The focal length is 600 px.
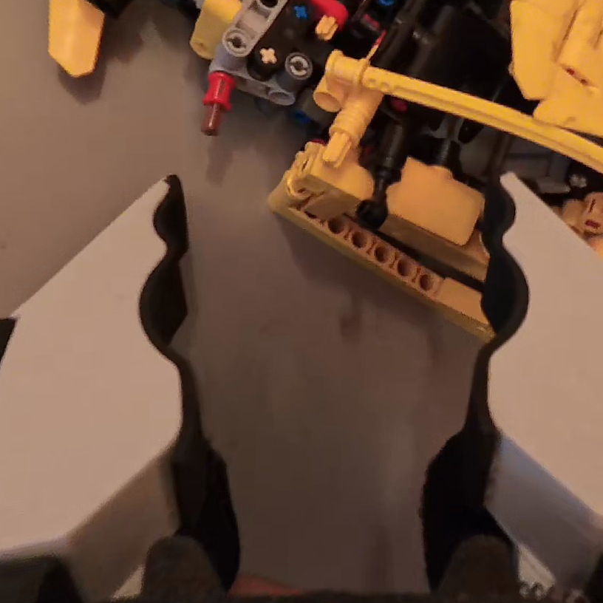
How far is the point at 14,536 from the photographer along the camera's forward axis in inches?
2.64

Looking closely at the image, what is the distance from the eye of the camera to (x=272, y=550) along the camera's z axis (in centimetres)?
16.0

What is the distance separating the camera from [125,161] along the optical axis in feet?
0.510

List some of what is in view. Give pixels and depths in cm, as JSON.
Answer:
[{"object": "half-built lego vehicle", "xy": [401, 60], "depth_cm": 13.6}, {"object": "yellow hose", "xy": [478, 114], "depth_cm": 12.1}]

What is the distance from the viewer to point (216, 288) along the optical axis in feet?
0.526

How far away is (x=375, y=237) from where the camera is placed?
162 mm

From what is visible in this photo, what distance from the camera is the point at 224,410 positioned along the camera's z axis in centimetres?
15.9

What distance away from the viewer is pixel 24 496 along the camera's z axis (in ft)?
0.231

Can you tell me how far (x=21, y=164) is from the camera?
0.148 metres
